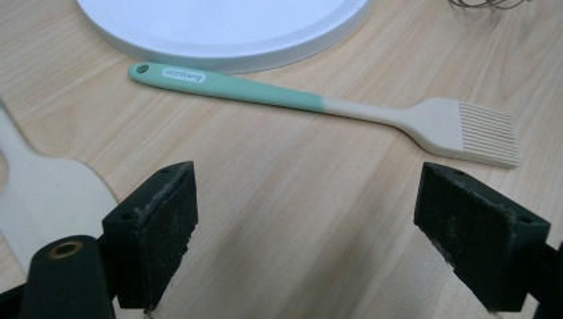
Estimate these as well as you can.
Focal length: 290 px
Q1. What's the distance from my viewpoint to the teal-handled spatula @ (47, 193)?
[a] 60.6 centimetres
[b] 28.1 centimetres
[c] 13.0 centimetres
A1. [c]

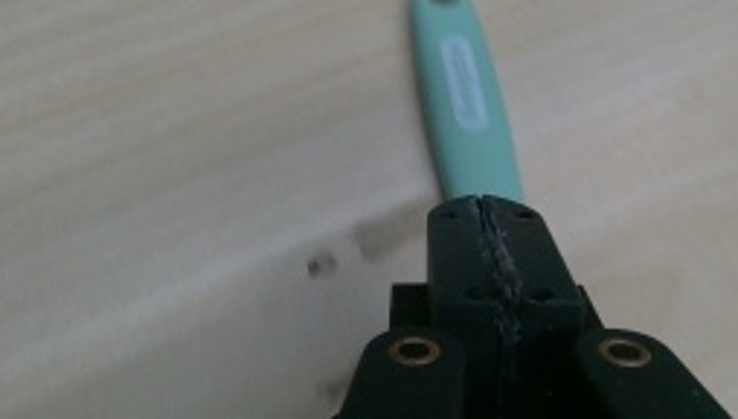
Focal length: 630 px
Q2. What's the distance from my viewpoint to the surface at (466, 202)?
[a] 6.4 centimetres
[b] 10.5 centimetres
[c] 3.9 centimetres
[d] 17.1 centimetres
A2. [b]

